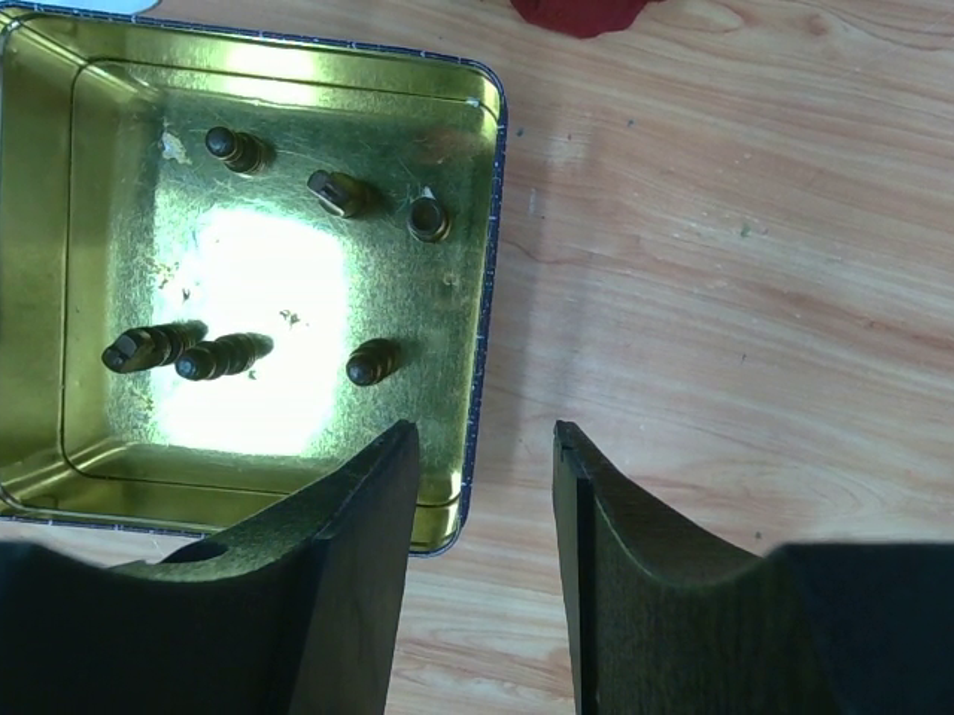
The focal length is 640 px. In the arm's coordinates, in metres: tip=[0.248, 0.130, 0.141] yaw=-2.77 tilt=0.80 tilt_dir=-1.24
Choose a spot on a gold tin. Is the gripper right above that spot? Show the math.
Gold tin: pixel (20, 298)
Going straight down, the gripper lands at: (483, 392)
Offset right in the picture: about -0.169 m
Offset up in the picture: about 0.032 m
Picture right, in the arm's axes = (cos(yaw), sin(yaw)) = (cos(-2.77), sin(-2.77)) = (-0.932, -0.363)
Picture up, in the arm's axes = (-sin(yaw), cos(yaw)) = (0.363, -0.932)
Move = offset right * picture right + offset up * picture up = -0.169 * (-0.932, -0.363) + 0.032 * (0.363, -0.932) = (0.169, 0.032) m
New position = tip + move = (0.248, 0.130) + (0.169, 0.032) = (0.417, 0.162) m
Distance to move = sqrt(0.169^2 + 0.032^2) = 0.172 m
Lined up (within 0.02 m)? 0.172 >= 0.02, so no
